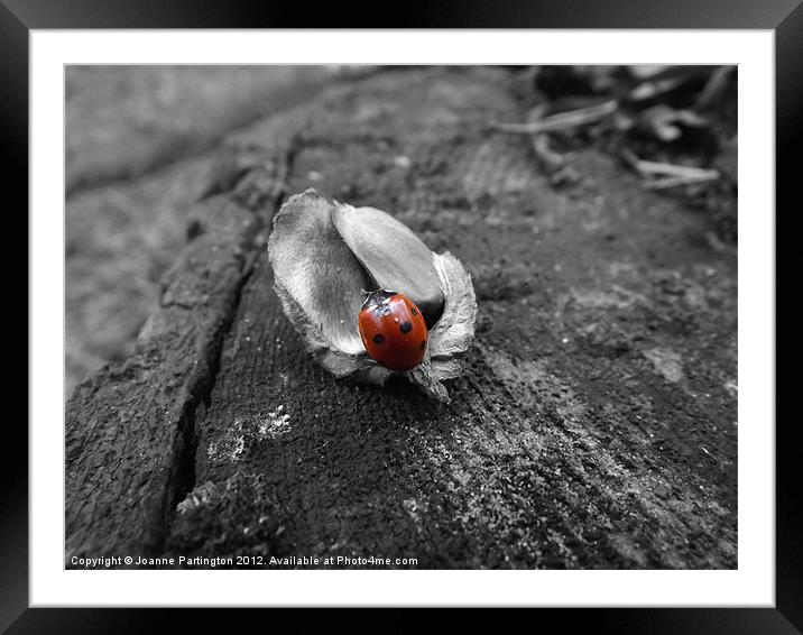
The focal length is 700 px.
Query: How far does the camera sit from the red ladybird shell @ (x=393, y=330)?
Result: 4.9 cm
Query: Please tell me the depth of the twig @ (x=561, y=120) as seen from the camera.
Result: 9.2 cm
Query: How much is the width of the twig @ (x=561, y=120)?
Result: 0.2 cm
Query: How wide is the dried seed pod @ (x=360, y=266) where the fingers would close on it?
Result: 1.4 cm
